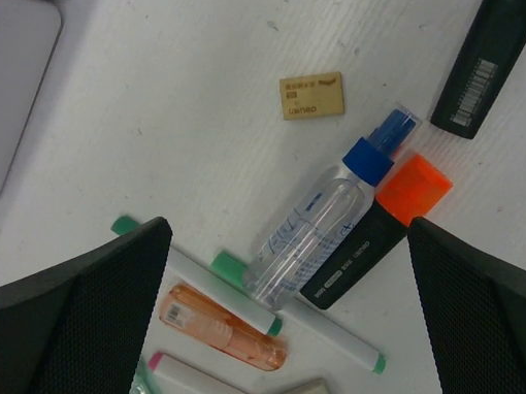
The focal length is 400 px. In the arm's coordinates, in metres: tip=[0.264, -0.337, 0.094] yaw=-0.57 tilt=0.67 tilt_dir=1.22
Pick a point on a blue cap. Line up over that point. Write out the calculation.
Blue cap: pixel (368, 162)
Where the gripper would land: (310, 198)
Gap right in the picture ≈ 0.029 m
Gap up in the picture ≈ 0.020 m
Picture right, in the arm's axes = (cos(yaw), sin(yaw)) = (cos(-0.57), sin(-0.57)) = (0.842, -0.540)
Picture up, in the arm's axes = (-sin(yaw), cos(yaw)) = (0.540, 0.842)
Move = gap right × picture right + gap up × picture up = 0.029 × (0.842, -0.540) + 0.020 × (0.540, 0.842) = (0.035, 0.001) m
New position = tip + move = (0.264, -0.337) + (0.035, 0.001) = (0.299, -0.336) m
Length of the move = √(0.035² + 0.001²) = 0.035 m
Lined up before moving (within 0.02 m)? 0.035 ≥ 0.02, so no
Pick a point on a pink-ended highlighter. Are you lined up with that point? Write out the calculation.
Pink-ended highlighter: pixel (490, 36)
Where the gripper would land: (310, 198)
Gap right in the picture ≈ 0.084 m
Gap up in the picture ≈ 0.080 m
Picture right, in the arm's axes = (cos(yaw), sin(yaw)) = (cos(-0.57), sin(-0.57)) = (0.842, -0.540)
Picture up, in the arm's axes = (-sin(yaw), cos(yaw)) = (0.540, 0.842)
Move = gap right × picture right + gap up × picture up = 0.084 × (0.842, -0.540) + 0.080 × (0.540, 0.842) = (0.114, 0.022) m
New position = tip + move = (0.264, -0.337) + (0.114, 0.022) = (0.378, -0.315) m
Length of the move = √(0.114² + 0.022²) = 0.116 m
Lined up (within 0.02 m)? 0.116 ≥ 0.02, so no
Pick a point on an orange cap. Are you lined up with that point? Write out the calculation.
Orange cap: pixel (414, 189)
Where the gripper would land: (310, 198)
Gap right in the picture ≈ 0.053 m
Gap up in the picture ≈ 0.004 m
Picture right, in the arm's axes = (cos(yaw), sin(yaw)) = (cos(-0.57), sin(-0.57)) = (0.842, -0.540)
Picture up, in the arm's axes = (-sin(yaw), cos(yaw)) = (0.540, 0.842)
Move = gap right × picture right + gap up × picture up = 0.053 × (0.842, -0.540) + 0.004 × (0.540, 0.842) = (0.047, -0.025) m
New position = tip + move = (0.264, -0.337) + (0.047, -0.025) = (0.311, -0.362) m
Length of the move = √(0.047² + (-0.025)²) = 0.053 m
Lined up (within 0.02 m)? 0.053 ≥ 0.02, so no
